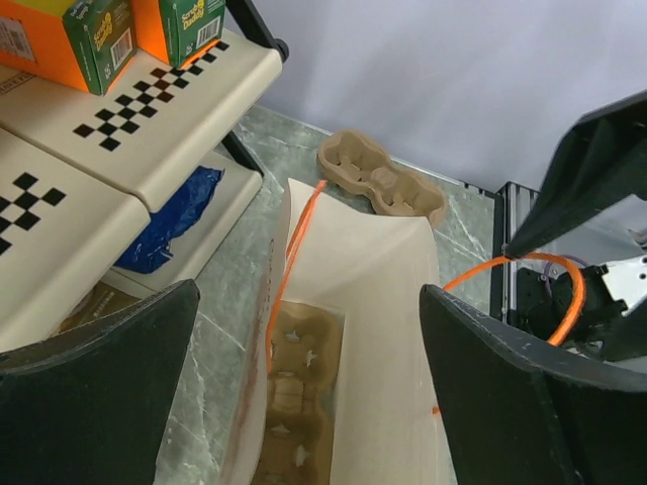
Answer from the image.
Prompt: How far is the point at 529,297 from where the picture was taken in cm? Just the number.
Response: 61.6

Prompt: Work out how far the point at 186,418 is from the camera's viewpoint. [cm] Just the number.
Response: 43.5

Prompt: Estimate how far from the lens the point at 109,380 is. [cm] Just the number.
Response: 9.0

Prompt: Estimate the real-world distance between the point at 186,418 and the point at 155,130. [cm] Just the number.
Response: 30.7

